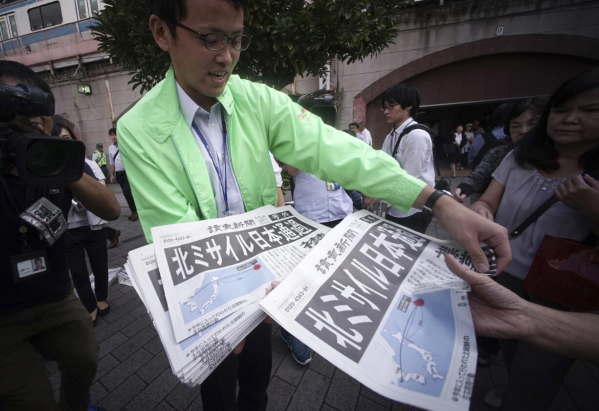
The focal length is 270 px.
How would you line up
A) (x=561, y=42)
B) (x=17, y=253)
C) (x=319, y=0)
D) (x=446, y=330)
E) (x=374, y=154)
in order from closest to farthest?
(x=446, y=330), (x=374, y=154), (x=17, y=253), (x=319, y=0), (x=561, y=42)

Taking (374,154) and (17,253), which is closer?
(374,154)

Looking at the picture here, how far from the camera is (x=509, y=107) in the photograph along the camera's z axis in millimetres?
2400

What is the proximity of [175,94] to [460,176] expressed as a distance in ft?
32.0

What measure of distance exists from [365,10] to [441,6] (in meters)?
7.26

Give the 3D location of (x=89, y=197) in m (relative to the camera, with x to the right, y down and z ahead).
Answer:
(-1.06, -0.04, 1.36)

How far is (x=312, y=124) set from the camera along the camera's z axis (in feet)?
3.53

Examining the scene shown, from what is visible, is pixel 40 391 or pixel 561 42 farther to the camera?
pixel 561 42

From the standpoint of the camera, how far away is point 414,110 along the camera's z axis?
106 inches

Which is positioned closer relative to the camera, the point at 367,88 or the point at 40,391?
the point at 40,391

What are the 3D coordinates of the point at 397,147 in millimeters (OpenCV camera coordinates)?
(943, -554, 2592)

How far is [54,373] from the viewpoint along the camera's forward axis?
2049mm

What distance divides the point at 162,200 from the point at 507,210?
1.70m

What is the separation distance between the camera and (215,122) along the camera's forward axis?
110cm

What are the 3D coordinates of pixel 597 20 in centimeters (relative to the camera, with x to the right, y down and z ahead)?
(815, -507, 740)

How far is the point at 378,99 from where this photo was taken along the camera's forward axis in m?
9.02

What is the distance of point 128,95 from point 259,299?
41.8 feet

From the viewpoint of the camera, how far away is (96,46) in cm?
1054

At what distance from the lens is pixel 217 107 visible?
110 cm

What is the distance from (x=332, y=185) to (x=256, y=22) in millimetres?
1748

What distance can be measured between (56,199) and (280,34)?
2301mm

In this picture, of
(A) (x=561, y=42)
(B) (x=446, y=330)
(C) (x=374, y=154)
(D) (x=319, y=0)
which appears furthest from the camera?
(A) (x=561, y=42)

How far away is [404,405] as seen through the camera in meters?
1.73
